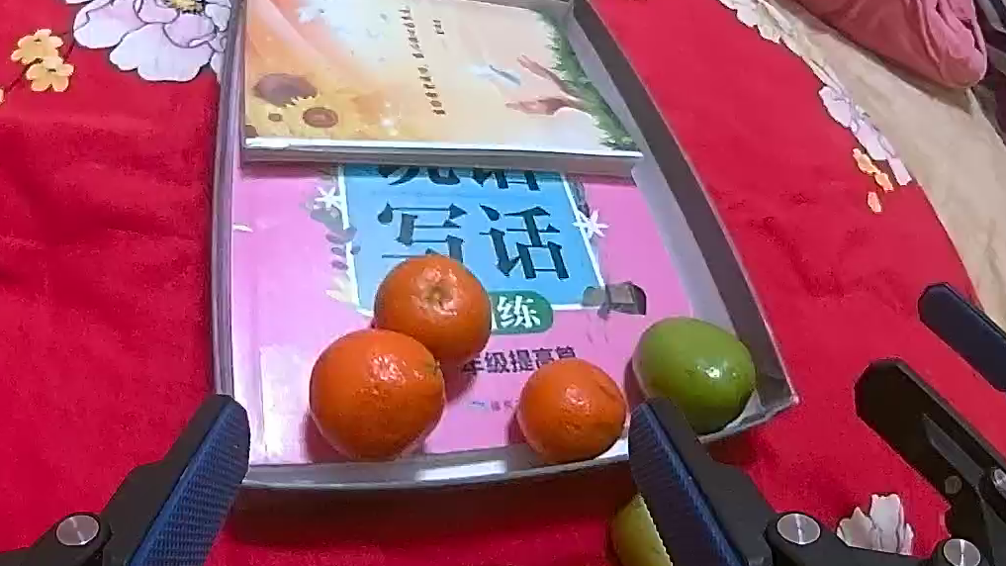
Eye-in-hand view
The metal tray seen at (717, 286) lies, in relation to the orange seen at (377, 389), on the right side of it in the image.
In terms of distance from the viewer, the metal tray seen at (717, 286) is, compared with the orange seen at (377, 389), farther.
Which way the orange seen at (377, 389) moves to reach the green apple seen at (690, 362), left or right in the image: right.
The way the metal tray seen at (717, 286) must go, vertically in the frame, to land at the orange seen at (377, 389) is down.
